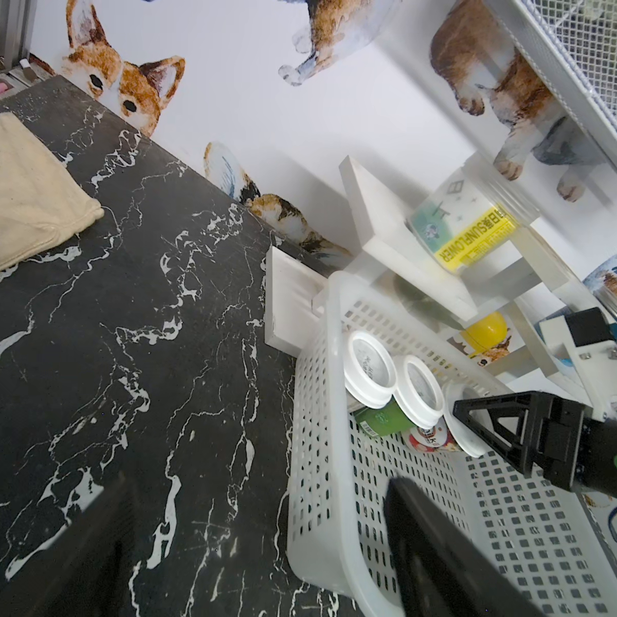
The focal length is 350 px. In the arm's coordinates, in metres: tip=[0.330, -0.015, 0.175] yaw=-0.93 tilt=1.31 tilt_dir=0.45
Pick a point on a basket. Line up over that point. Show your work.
Basket: at (527, 523)
Where the gripper would land: (94, 583)
Gap right in the image ≈ 0.427 m
Gap up in the image ≈ 0.073 m
Image right, in the arm's axes = (cos(yaw), sin(yaw)) = (cos(-0.93), sin(-0.93)) = (0.598, -0.802)
Image up, in the arm's axes = (-sin(yaw), cos(yaw)) = (0.802, 0.598)
Move = gap right × image right + gap up × image up = 0.427 × (0.598, -0.802) + 0.073 × (0.802, 0.598) = (0.314, -0.299) m
New position = tip + move = (0.330, -0.015) + (0.314, -0.299) = (0.644, -0.314) m
Length of the move = √(0.314² + (-0.299)²) = 0.434 m
Lined up before the move (within 0.02 m)? 0.434 ≥ 0.02, so no
